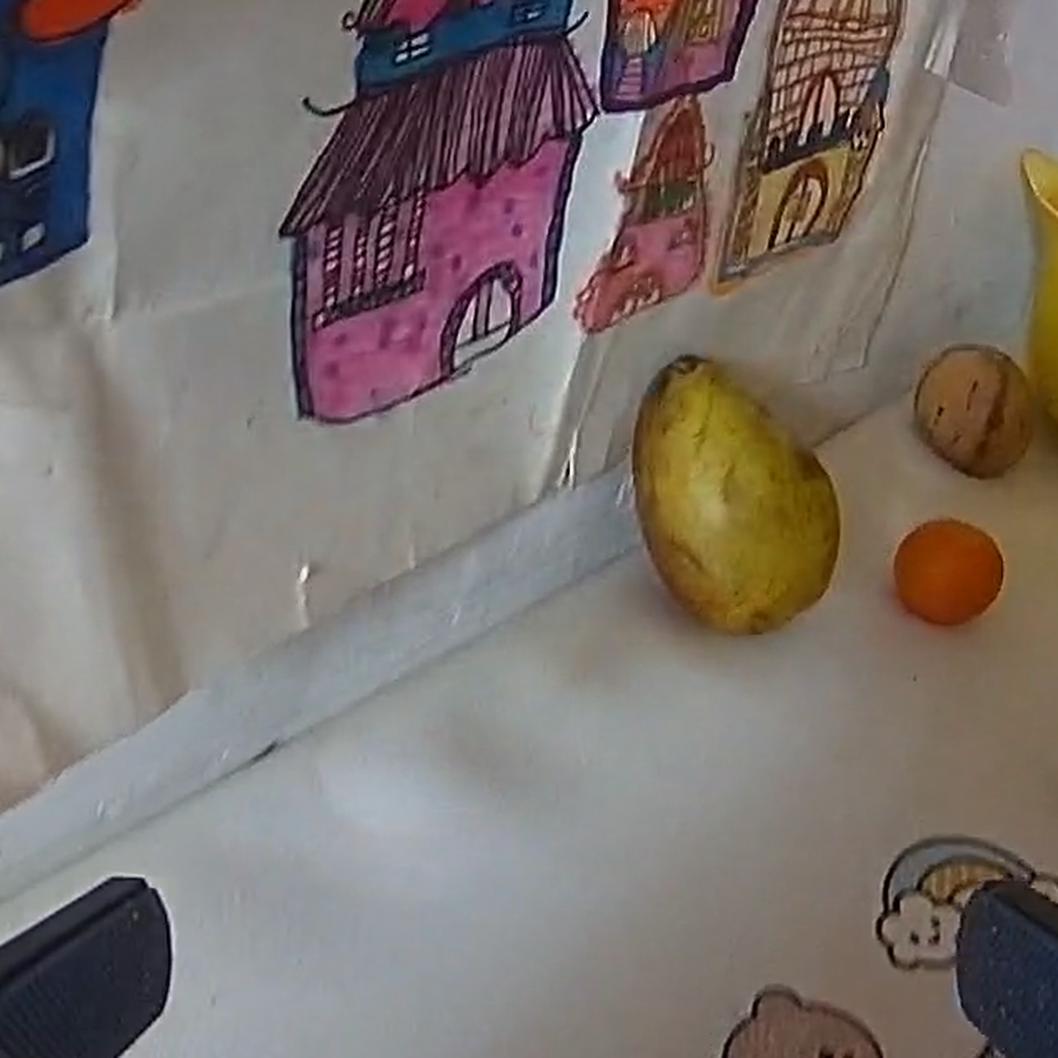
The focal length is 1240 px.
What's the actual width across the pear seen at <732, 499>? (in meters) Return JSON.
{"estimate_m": 0.065}
